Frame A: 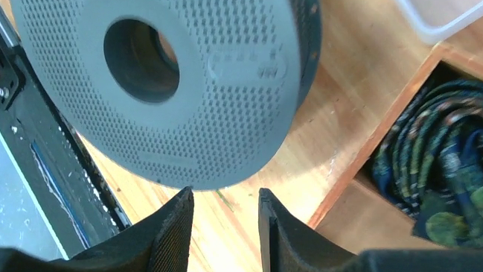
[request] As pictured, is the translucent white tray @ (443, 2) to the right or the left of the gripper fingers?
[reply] right
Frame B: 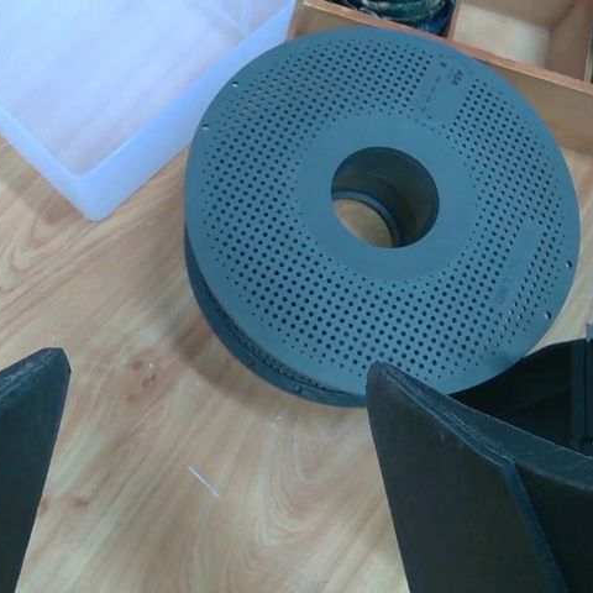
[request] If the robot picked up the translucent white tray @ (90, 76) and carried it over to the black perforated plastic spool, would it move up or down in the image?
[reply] down
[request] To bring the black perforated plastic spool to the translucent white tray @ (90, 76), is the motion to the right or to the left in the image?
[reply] left
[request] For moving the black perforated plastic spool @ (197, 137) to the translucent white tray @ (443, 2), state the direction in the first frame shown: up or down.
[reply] up
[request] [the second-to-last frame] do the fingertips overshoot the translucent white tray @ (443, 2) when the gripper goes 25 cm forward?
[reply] yes
